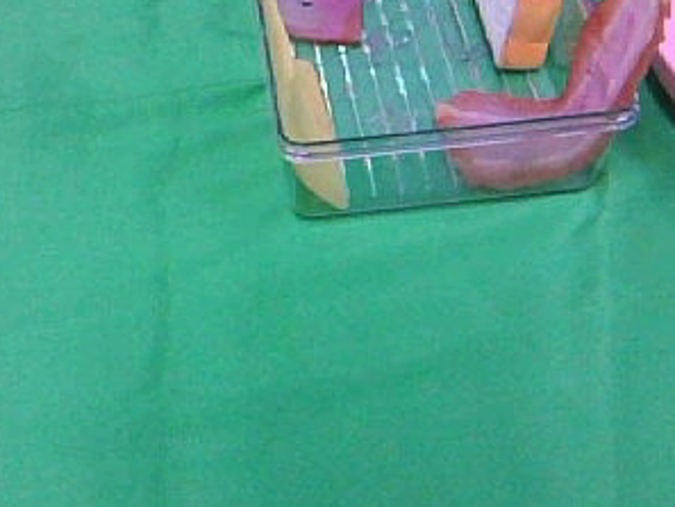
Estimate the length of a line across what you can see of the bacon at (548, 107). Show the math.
Real span ≈ 9.4 cm
Opposite edges: (465, 175), (666, 12)
Apparent span = √((666 − 465)² + (175 − 12)²) = 259 px
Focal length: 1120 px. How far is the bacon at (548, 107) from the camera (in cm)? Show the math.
Distance from the camera = focal length × real span ÷ apparent span = 1120 × 9.4 ÷ 259 = 40.6 cm
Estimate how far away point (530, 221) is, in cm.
43.9
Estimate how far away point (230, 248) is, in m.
0.44
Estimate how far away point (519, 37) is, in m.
0.47
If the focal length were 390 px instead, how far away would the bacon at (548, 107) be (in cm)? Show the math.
Distance from the camera = focal length × real span ÷ apparent span = 390 × 9.4 ÷ 259 = 14.2 cm
